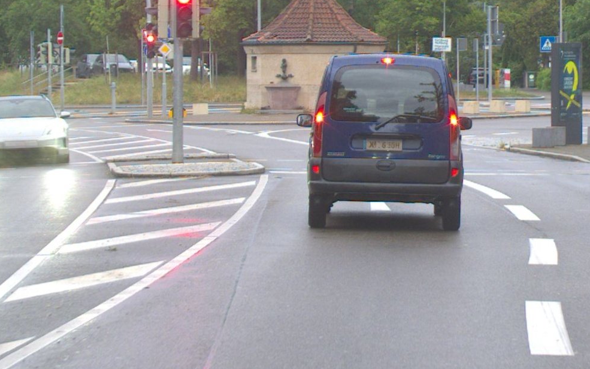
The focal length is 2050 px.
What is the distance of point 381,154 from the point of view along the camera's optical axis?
818 inches

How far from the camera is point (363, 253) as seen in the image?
60.0 ft

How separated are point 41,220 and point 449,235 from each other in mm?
5340

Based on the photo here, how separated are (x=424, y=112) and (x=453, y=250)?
92.4 inches

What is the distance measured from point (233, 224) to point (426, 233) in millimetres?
2289

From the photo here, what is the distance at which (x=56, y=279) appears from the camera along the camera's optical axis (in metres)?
16.2

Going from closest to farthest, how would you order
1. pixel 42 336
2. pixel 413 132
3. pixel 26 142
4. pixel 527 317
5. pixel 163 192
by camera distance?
pixel 42 336 < pixel 527 317 < pixel 413 132 < pixel 163 192 < pixel 26 142

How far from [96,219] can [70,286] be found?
7.70m

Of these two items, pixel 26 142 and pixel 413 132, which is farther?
pixel 26 142

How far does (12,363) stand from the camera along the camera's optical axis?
37.7 feet

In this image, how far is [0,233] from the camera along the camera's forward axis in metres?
21.6

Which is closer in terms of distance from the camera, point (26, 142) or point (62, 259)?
point (62, 259)

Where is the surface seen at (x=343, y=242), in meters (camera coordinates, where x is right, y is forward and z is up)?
(0.46, 19.41, -0.54)

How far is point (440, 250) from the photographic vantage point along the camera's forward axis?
18815mm

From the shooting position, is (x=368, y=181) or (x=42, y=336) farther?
(x=368, y=181)

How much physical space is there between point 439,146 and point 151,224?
3458 mm

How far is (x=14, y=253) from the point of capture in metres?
18.9

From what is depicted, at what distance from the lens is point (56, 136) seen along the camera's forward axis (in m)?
40.9

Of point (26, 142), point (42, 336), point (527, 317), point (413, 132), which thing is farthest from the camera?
point (26, 142)

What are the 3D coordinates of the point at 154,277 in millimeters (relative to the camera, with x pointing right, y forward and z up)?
(-1103, 16231, -728)

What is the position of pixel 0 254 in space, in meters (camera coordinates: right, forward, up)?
(-2.70, 18.94, -0.63)

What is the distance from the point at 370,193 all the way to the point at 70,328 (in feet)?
27.2

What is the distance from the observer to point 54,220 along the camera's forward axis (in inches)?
927
